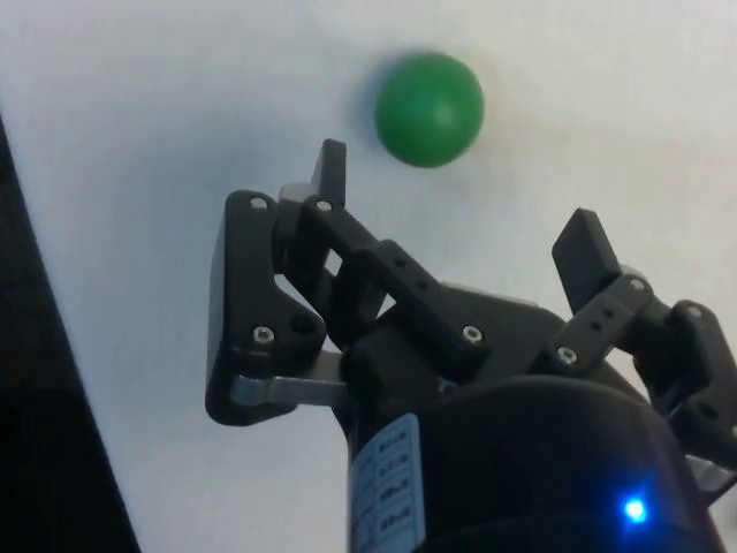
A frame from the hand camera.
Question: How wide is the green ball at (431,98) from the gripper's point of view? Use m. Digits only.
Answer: 0.040

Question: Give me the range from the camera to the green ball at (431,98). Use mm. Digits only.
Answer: 260

